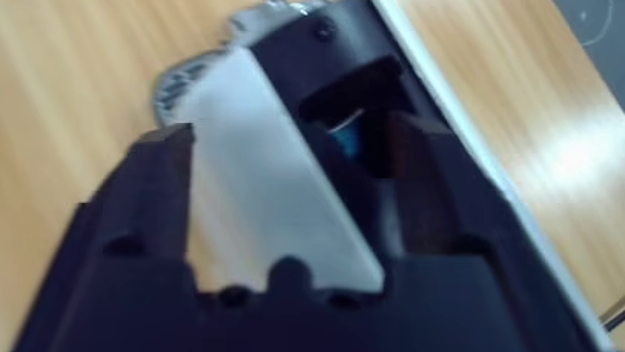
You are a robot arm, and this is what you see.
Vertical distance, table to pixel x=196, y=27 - 0.0 cm
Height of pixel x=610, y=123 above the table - 0.0 cm
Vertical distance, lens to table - 34.5 cm
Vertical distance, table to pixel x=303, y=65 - 21.9 cm
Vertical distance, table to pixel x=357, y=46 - 21.9 cm
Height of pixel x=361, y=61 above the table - 22.0 cm
